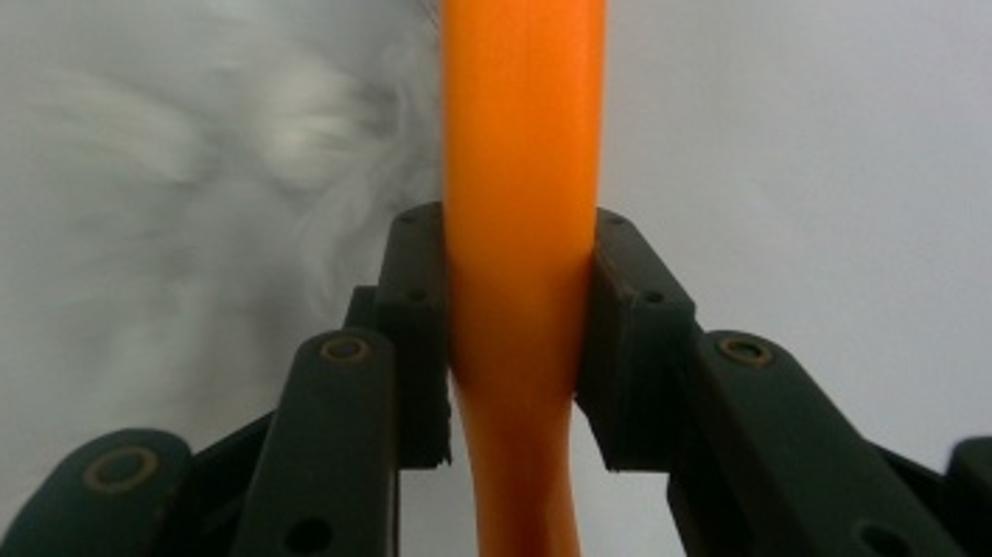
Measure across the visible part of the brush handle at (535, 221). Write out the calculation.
True size ≈ 2.2 cm
Edges: (444, 221), (595, 221)
Apparent size = 595 − 444 = 151 px
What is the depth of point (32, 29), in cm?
15.0
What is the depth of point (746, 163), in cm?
16.6
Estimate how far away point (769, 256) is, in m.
0.167
